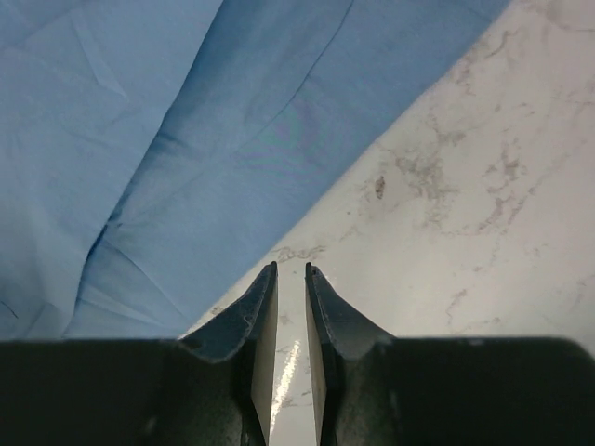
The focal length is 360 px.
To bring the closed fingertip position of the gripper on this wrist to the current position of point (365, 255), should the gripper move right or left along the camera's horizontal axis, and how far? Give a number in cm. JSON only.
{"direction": "right", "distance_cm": 4.8}

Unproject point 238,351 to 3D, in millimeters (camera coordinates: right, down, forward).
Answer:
(-10, 23, 66)

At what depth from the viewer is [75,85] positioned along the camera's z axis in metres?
0.22

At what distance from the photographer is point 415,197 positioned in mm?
220

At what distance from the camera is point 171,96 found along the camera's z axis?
215 mm

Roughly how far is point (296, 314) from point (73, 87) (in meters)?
0.21

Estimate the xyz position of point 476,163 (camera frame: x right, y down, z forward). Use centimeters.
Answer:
(10.3, -3.5, 20.7)

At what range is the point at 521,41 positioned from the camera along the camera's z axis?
0.596 feet

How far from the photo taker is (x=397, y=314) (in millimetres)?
252

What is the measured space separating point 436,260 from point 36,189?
28.0 centimetres

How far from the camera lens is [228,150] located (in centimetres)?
22.4

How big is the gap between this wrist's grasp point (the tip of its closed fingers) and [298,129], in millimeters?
100

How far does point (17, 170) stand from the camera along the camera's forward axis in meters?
0.25

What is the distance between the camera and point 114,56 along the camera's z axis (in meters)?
0.21

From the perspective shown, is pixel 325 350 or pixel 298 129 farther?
pixel 298 129

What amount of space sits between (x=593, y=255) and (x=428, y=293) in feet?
0.32

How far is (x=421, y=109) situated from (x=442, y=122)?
14 mm

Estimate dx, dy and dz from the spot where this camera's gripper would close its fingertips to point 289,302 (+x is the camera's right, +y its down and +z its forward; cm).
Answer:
(-0.3, 3.6, 11.3)

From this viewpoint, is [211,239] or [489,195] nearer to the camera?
[489,195]

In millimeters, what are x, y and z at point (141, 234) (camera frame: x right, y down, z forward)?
(-110, 8, 259)

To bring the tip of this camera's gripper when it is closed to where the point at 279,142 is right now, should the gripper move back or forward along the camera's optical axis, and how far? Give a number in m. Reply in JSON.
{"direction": "forward", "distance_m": 0.069}

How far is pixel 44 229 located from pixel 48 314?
82 millimetres

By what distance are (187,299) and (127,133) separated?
0.13m

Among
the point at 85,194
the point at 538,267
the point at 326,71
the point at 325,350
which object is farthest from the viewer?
the point at 85,194

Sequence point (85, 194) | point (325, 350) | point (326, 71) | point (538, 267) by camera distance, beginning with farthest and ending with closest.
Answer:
point (85, 194), point (538, 267), point (326, 71), point (325, 350)

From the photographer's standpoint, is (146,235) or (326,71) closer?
(326,71)

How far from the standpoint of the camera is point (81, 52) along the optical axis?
21.6 cm
